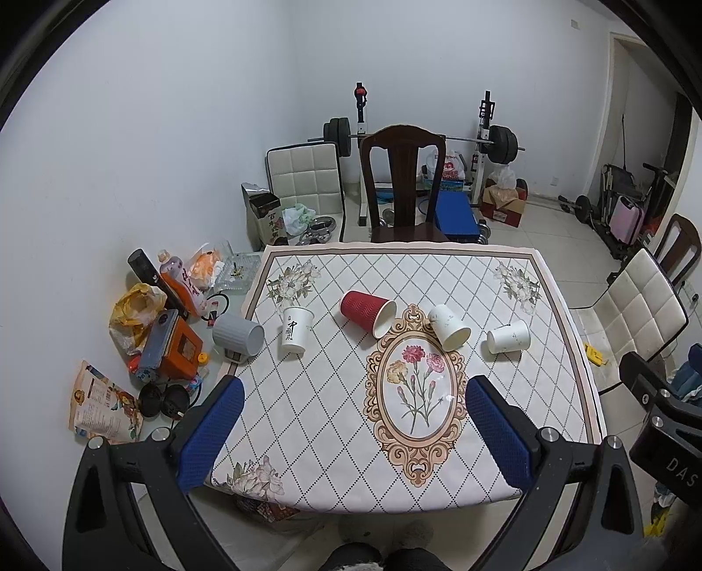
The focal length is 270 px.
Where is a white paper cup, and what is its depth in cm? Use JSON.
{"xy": [452, 332], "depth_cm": 52.9}
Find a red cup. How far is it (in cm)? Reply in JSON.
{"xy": [374, 314], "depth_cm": 56.4}
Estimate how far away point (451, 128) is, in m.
1.93
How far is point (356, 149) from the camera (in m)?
2.10
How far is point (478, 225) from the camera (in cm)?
191.3
